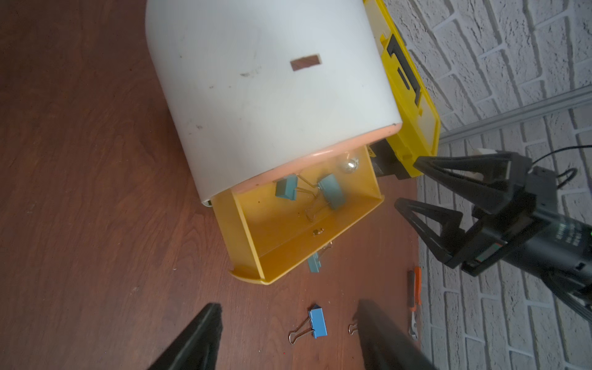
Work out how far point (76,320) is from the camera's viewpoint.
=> 22.4 cm
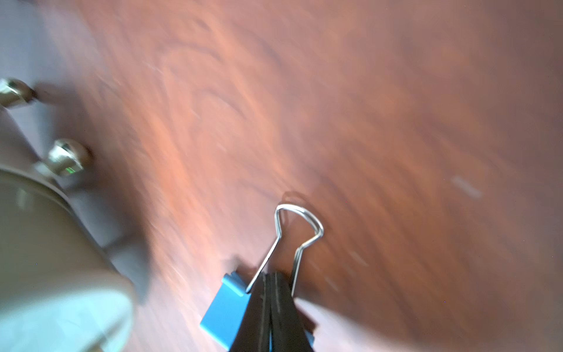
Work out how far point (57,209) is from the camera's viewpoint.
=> 14.5 cm
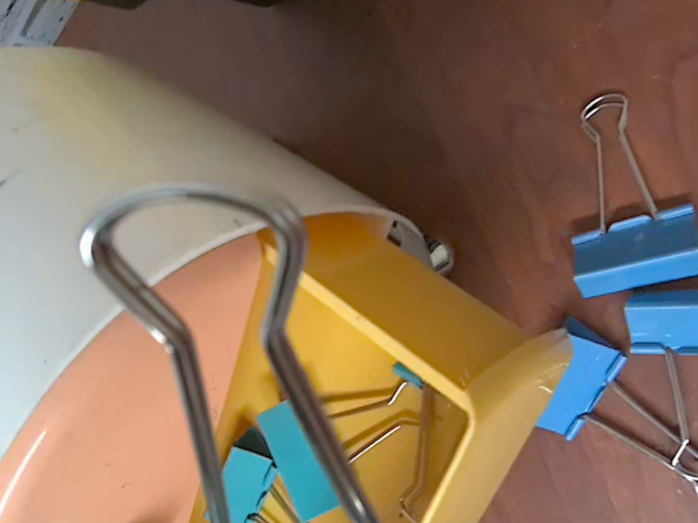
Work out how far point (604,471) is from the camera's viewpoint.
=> 31.0 cm
